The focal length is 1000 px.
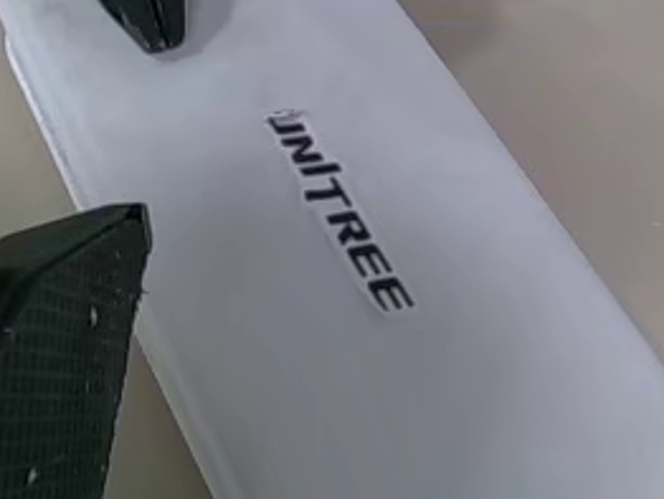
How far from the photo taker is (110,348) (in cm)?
9.5

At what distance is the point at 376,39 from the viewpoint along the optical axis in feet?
0.76

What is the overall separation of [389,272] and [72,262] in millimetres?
121

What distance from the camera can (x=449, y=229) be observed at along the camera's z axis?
0.681 feet

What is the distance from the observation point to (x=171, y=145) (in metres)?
0.21

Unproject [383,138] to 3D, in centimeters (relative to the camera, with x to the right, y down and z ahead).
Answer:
(1.2, -2.4, 21.8)

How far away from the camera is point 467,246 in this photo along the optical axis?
8.11 inches

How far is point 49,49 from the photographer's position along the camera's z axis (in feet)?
0.75

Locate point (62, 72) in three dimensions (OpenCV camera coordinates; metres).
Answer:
(-0.059, -0.040, 0.224)

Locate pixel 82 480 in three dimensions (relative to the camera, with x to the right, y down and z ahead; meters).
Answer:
(-0.020, 0.019, 0.087)

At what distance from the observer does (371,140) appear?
21.7 centimetres

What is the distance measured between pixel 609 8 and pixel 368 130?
0.325 feet

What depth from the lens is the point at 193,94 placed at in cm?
22.1

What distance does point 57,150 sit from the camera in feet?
0.72

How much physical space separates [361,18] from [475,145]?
0.04 metres

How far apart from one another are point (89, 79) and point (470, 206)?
8.8cm
